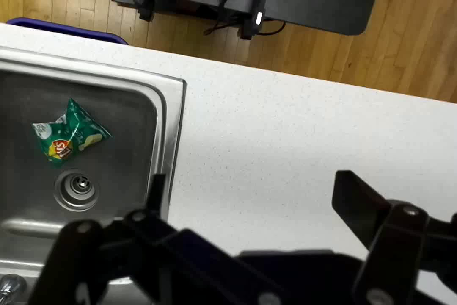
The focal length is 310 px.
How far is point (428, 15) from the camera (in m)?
1.428
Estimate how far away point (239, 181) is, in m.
0.658
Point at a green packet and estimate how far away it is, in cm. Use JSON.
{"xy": [68, 134], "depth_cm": 67.6}
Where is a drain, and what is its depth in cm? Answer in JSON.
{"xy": [75, 194], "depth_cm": 81.3}
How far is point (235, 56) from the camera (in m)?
1.419
